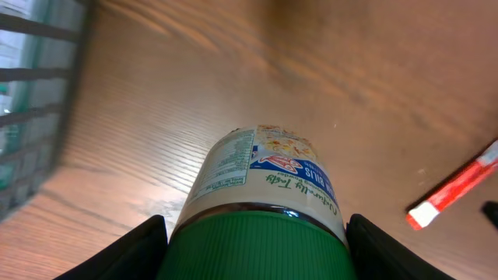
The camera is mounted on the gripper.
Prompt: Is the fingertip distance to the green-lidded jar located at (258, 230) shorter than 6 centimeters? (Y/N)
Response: Y

